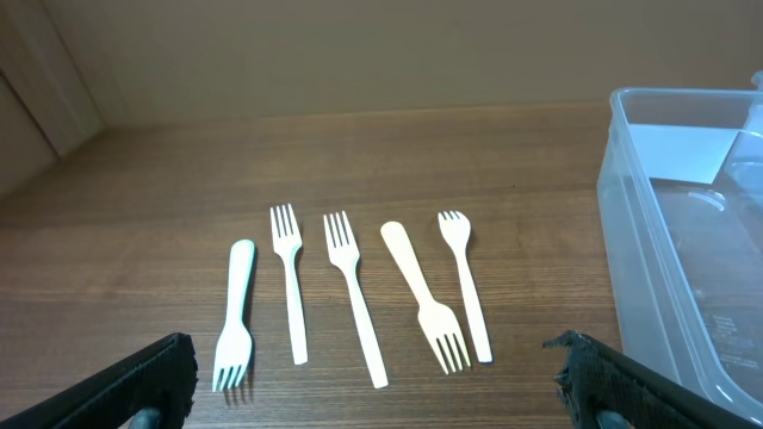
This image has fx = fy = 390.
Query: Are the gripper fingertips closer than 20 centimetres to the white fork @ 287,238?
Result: no
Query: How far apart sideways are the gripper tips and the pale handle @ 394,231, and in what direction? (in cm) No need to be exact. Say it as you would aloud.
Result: right by one centimetre
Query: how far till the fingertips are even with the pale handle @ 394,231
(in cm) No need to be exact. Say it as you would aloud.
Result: twenty-six centimetres
